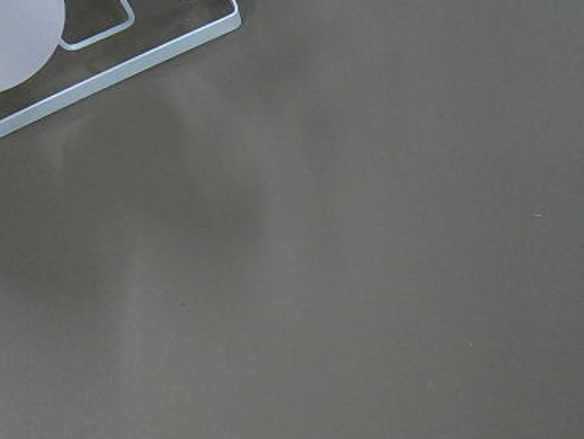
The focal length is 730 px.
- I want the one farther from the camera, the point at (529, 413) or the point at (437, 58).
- The point at (437, 58).
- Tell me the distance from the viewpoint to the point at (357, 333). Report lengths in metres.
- 0.39 m.
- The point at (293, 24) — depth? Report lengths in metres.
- 0.44 m.
